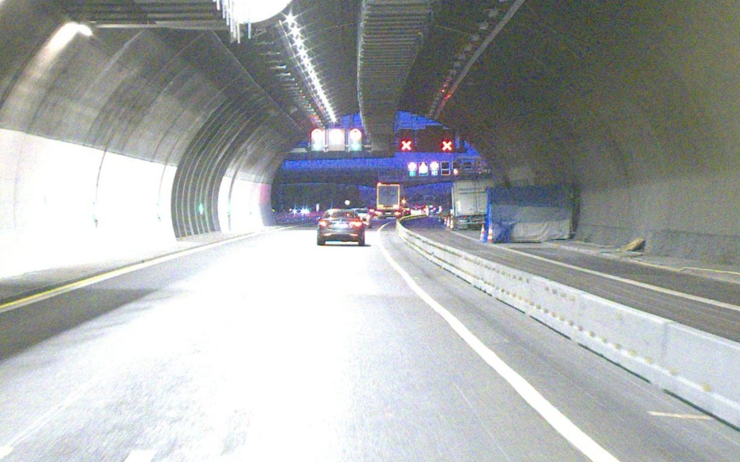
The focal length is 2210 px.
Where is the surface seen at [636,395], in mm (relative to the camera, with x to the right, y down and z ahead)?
(2197, 1345, 18224)

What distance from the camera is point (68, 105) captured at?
158 feet

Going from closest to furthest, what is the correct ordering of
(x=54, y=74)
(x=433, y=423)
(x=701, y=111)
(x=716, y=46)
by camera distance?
(x=433, y=423), (x=54, y=74), (x=716, y=46), (x=701, y=111)

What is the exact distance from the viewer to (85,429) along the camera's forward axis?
15.3 metres

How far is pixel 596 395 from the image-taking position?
59.5 feet

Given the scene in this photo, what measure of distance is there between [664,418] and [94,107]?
122 ft

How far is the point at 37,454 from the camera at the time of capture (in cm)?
1380

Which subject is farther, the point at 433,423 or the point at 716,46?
the point at 716,46

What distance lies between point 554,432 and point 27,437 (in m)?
3.63

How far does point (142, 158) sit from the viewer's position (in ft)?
220

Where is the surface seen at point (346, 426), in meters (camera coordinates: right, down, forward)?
(-0.17, 1.37, 15.62)

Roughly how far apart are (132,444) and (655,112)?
54.8 m

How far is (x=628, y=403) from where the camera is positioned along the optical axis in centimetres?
1752

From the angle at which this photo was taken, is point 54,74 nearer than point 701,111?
Yes

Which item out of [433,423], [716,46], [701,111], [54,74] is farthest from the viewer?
[701,111]

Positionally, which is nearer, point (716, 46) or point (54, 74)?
point (54, 74)

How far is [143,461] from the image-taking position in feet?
44.1

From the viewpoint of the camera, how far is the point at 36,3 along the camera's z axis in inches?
1452

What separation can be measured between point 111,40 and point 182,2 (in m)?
8.40

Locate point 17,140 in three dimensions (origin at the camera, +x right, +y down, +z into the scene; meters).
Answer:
(-6.93, -1.76, 43.22)

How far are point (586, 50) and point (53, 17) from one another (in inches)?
1273

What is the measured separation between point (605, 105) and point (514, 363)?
56.4 meters

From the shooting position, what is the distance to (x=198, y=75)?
67.3 meters
